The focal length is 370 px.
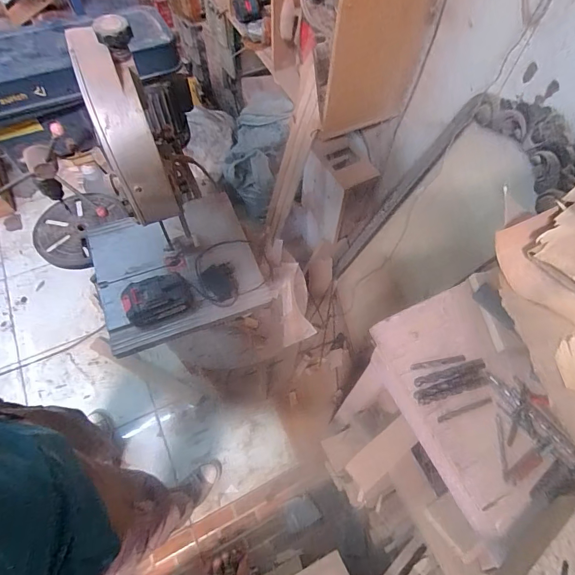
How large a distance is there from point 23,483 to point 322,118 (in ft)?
3.672

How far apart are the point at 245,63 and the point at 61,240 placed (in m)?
1.164

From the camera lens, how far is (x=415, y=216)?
1.152m

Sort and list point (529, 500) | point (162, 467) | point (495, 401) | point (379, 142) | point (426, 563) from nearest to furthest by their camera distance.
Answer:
point (529, 500) → point (495, 401) → point (426, 563) → point (162, 467) → point (379, 142)

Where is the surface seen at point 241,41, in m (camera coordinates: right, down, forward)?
(-0.169, -0.925, 1.406)

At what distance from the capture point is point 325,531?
1142 millimetres

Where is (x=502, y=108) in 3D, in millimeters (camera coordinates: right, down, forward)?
(514, -426, 849)

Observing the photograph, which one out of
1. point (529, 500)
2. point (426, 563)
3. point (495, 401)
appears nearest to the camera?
point (529, 500)

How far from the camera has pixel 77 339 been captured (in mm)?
1457

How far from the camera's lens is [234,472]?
4.070 ft

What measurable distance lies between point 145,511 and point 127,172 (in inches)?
22.11

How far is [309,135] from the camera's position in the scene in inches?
43.91

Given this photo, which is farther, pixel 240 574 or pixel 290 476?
pixel 290 476

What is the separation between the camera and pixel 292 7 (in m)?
1.050

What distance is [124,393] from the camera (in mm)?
1364

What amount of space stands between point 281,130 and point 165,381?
3.497ft

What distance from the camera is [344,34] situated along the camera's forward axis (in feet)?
2.991

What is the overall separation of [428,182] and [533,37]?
0.398 metres

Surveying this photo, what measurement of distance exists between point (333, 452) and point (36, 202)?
5.557 ft

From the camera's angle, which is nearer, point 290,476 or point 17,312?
point 290,476

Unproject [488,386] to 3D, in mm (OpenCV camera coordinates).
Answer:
(301, 148, 527)

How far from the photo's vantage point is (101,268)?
0.742m

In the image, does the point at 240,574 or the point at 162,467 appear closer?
the point at 240,574
